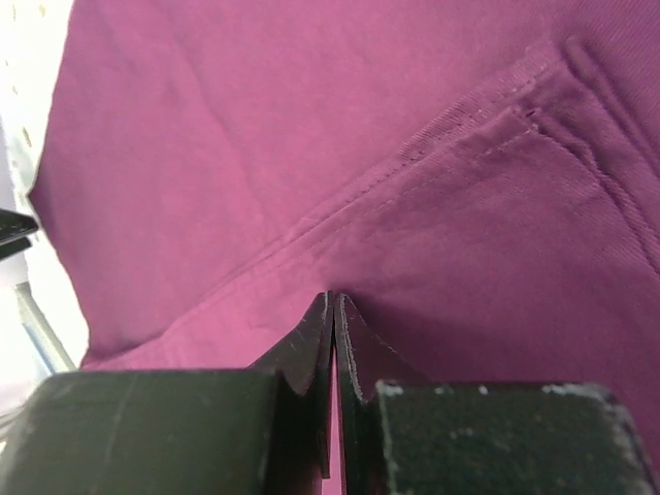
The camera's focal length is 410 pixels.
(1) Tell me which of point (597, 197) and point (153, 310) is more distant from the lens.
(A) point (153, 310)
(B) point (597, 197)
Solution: A
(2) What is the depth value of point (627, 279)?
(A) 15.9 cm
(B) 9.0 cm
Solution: B
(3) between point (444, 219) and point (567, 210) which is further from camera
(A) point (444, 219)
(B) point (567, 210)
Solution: A
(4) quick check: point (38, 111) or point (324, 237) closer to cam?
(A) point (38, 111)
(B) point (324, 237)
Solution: B
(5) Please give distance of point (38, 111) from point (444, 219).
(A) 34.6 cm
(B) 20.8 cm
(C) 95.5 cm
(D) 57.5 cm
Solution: A
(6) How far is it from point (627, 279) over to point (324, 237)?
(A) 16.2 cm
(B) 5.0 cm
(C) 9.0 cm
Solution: C
